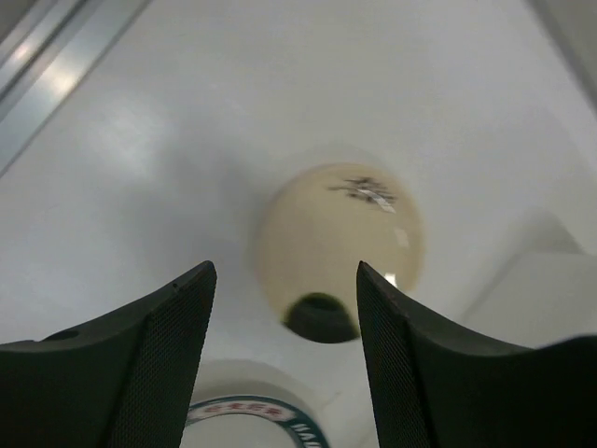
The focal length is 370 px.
Q: From the camera's view, if the gripper moved a little leftward, would the space between it and the metal rail at (56,75) get smaller or larger?
A: Smaller.
Q: Which sideways error, right or left from the camera's view, does the gripper have when the metal rail at (56,75) is the reference?
A: Right.
